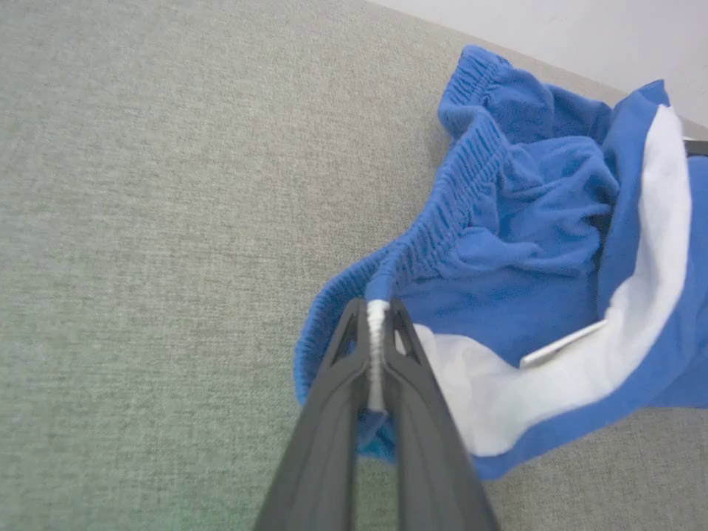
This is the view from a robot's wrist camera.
Prompt: I'm trying to figure out if the point at (325, 106) or the garment at (552, 243) is closer to the camera. Which?
Response: The garment at (552, 243) is closest.

Prompt: does the point at (87, 112) exceed 11 cm in distance from the camera
Response: Yes

Prompt: Can you tell how far the point at (51, 90) is from the camera? A rough figure will do.
Response: It's about 16 cm away.

Prompt: Okay, the point at (178, 35) versus the point at (689, 46): which one's closer to the camera?
Response: The point at (178, 35) is in front.

Prompt: Is it the point at (484, 163) or the point at (192, 178) that's closer to the camera?
Response: The point at (484, 163).

Prompt: Checking: how far is the point at (178, 35) from the point at (689, 46)? A rough figure will do.
Response: It's about 67 cm.

Prompt: how far apart the point at (192, 178) and the point at (87, 112)
A rough figure will do.
Response: Just about 5 cm.

